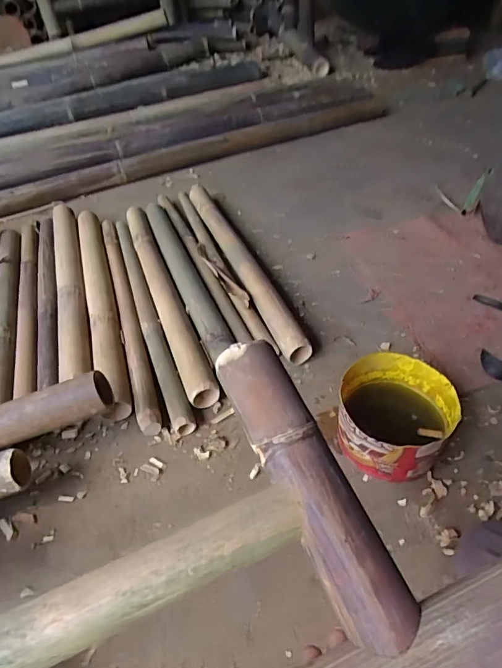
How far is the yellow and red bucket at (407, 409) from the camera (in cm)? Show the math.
Edges: (397, 353), (397, 482)
True size ≈ 17.8 cm
Apparent size = 482 - 353 = 129 px
Focal length ≈ 450 px
Depth = focal length * true size / apparent size = 450 * 17.8 / 129 = 62.1 cm
